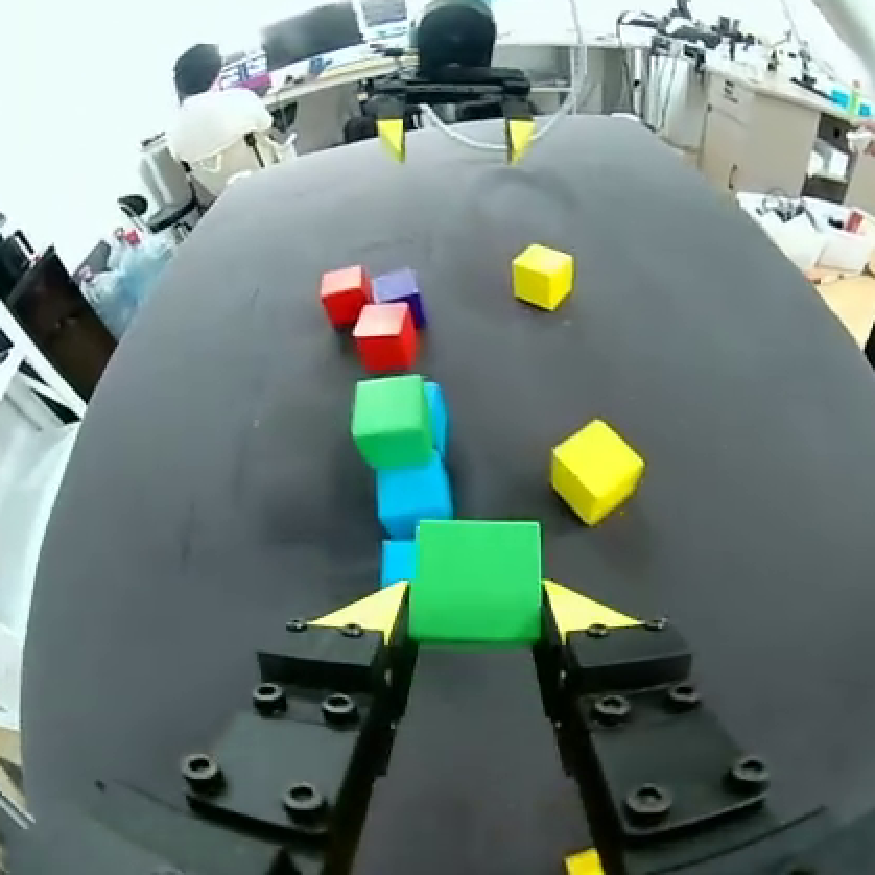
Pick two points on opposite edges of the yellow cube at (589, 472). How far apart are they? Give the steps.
Real size ≈ 3.9 cm
Opposite edges: (562, 498), (624, 442)
Size in pixels = √((624 - 562)² + (498 - 442)²) = 84 px
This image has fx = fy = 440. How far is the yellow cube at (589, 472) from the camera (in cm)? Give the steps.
Distance = focal length · real size / size in pixels = 440 · 3.9 / 84 = 20.4 cm
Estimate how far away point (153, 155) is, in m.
1.769
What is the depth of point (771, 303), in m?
0.288
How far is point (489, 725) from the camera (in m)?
0.154
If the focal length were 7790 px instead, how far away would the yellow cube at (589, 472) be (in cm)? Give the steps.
Distance = focal length · real size / size in pixels = 7790 · 3.9 / 84 = 361.7 cm
